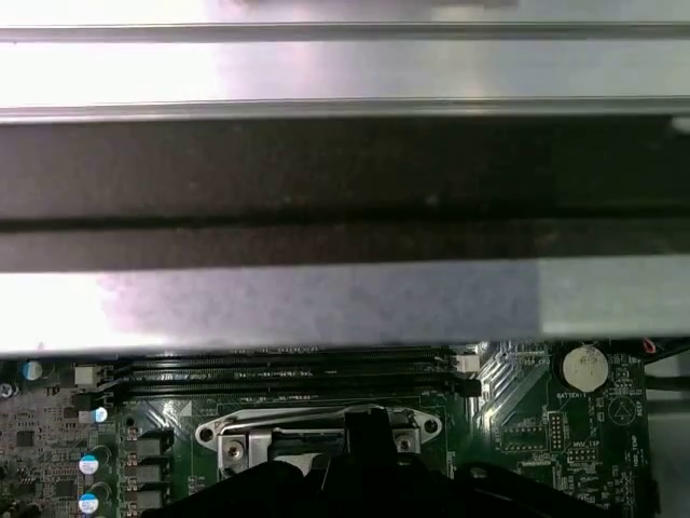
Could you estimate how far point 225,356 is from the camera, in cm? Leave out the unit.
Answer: 17.8
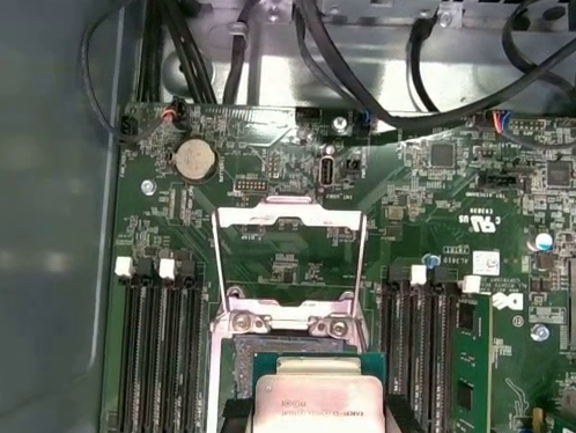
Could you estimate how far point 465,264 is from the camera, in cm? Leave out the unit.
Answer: 22.2
